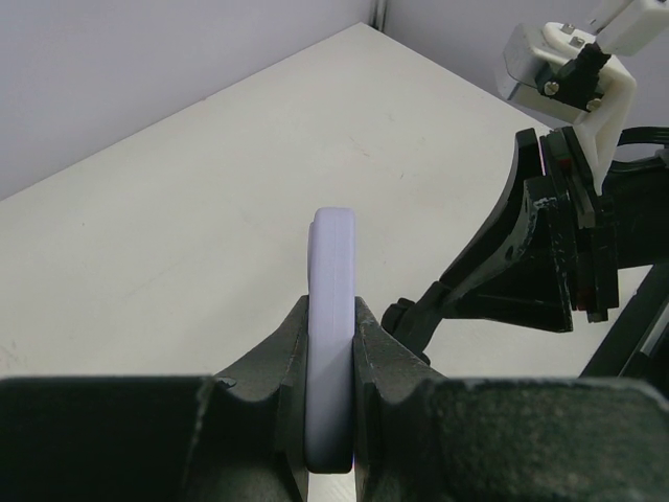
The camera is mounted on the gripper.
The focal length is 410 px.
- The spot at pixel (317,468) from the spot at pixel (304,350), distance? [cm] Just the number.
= 2.9
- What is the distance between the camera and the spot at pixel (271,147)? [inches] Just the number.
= 25.5
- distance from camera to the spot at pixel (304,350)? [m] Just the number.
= 0.099
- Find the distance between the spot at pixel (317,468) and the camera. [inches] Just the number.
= 3.9
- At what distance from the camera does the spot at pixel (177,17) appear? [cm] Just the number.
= 58.7
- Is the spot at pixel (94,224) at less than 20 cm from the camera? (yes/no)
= no
